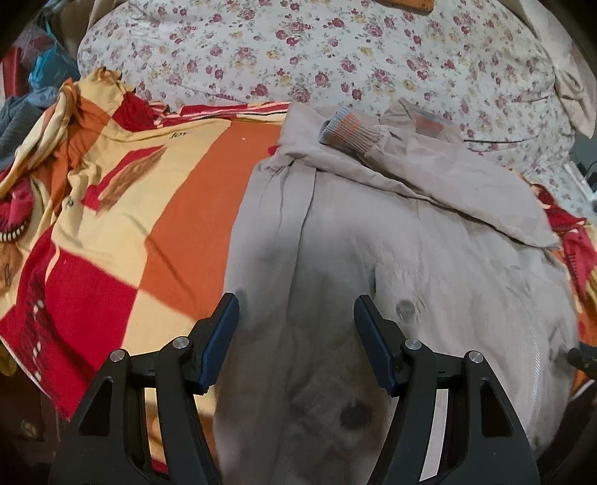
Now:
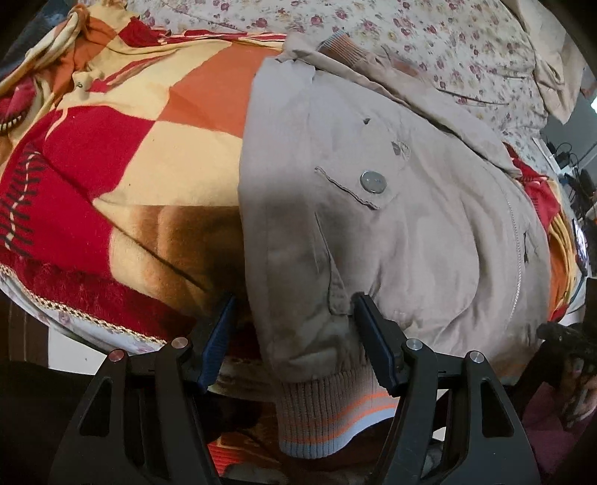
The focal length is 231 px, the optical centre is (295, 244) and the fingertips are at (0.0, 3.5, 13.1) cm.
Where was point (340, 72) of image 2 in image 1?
[348, 172]
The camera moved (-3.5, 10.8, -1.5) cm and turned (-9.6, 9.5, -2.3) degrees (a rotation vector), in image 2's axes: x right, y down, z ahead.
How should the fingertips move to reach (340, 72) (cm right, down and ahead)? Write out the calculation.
Same point in image 1: (348, 172)
Lens distortion: too large to triangulate
Depth by eye ≈ 22.2 cm
Right of the camera ≈ 5.5 cm
Down from the camera ≈ -21.3 cm
From the fingertips = (right, down, depth) − fingertips = (5.5, -21.3, 22.2) − (0.0, 3.5, 13.1) = (5.5, -24.8, 9.1) cm
Between the fingers? no
